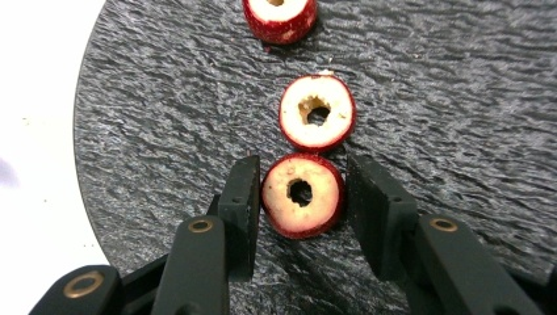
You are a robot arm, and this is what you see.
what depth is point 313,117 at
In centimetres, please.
Approx. 11.3 cm.

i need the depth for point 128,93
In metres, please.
Approx. 0.136 m.

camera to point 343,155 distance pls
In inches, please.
Approx. 4.5 in.

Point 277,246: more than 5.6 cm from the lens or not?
Yes.

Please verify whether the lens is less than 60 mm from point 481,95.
No.

